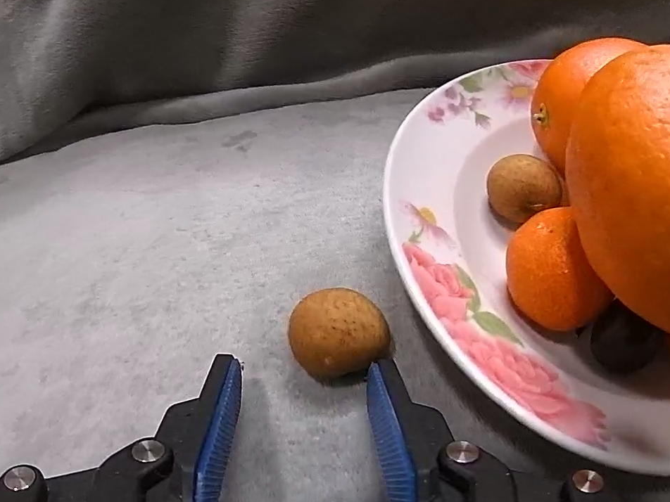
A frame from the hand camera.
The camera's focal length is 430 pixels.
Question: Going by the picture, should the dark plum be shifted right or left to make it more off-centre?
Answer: right

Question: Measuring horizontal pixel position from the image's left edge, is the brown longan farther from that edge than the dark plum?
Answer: no

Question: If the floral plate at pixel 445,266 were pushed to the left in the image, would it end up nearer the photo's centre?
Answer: yes

